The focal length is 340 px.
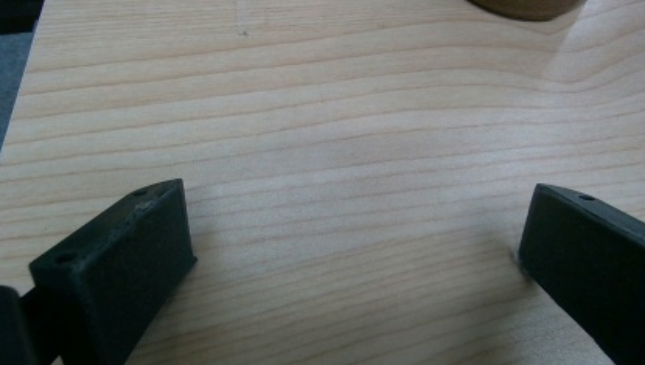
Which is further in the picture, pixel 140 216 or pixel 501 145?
pixel 501 145

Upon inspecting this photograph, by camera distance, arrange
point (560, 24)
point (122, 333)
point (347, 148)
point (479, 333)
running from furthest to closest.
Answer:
1. point (560, 24)
2. point (347, 148)
3. point (479, 333)
4. point (122, 333)

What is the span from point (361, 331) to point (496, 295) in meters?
0.040

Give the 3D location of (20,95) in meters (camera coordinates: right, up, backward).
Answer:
(-0.112, 0.032, -0.125)

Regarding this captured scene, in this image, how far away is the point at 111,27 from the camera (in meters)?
0.140

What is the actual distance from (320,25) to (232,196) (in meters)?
0.082

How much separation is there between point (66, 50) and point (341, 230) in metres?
0.132

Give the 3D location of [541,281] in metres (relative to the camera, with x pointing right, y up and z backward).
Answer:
(0.054, -0.025, -0.082)

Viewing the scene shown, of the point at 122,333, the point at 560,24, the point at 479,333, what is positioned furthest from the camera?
the point at 560,24

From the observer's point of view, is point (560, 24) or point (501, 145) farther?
point (560, 24)

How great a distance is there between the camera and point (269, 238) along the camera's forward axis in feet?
0.338

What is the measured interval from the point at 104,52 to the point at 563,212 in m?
0.164

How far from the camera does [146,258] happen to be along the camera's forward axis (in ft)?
0.223

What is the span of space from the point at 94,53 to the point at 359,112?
0.357 feet

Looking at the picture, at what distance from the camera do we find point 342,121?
0.121 m

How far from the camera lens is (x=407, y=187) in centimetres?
11.0

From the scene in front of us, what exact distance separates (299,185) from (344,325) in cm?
4.5

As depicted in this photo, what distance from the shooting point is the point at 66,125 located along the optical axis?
120mm

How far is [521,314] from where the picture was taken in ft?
0.307

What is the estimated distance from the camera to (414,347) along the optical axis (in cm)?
9.0

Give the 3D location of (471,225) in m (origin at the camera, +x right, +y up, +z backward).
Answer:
(0.047, -0.014, -0.105)

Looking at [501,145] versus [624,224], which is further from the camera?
[501,145]

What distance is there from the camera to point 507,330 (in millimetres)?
92
